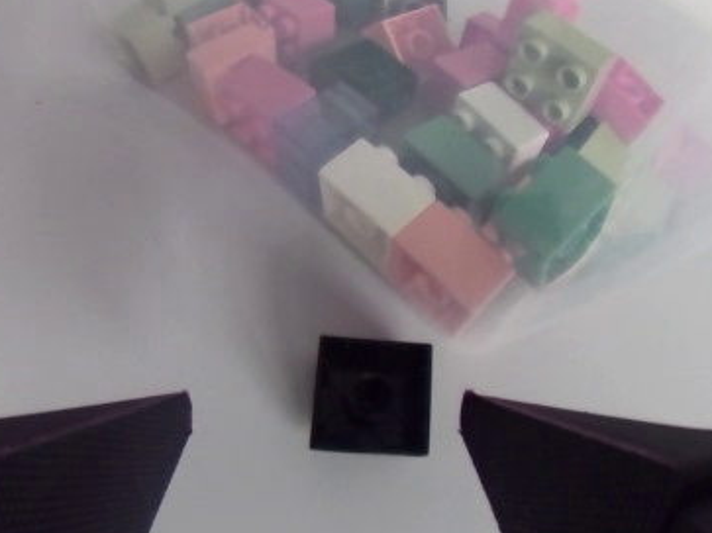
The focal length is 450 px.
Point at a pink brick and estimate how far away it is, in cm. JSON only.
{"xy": [452, 271], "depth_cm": 12.2}
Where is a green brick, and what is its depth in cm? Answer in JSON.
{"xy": [448, 155], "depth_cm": 13.8}
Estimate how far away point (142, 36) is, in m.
0.17
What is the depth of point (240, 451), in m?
0.13
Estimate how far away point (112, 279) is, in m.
0.15
